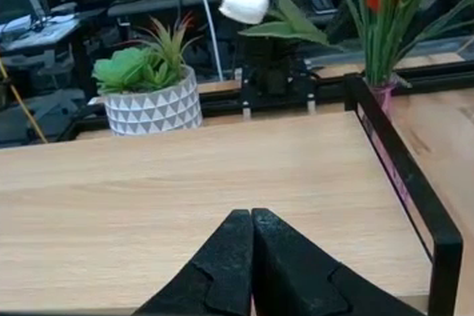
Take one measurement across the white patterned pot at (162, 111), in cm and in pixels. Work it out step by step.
Physical size: about 12.4 cm
Opposite edges: (107, 110), (198, 95)
Size in pixels = sqrt((198 - 107)^2 + (110 - 95)^2) = 92 px
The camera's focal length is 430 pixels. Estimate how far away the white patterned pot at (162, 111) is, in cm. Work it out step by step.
Depth = focal length * physical size / size in pixels = 430 * 12.4 / 92 = 58.0 cm
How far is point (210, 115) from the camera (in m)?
0.763
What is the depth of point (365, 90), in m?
0.323
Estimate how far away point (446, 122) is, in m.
0.620
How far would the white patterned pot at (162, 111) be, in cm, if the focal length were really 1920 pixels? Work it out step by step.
Depth = focal length * physical size / size in pixels = 1920 * 12.4 / 92 = 258.8 cm
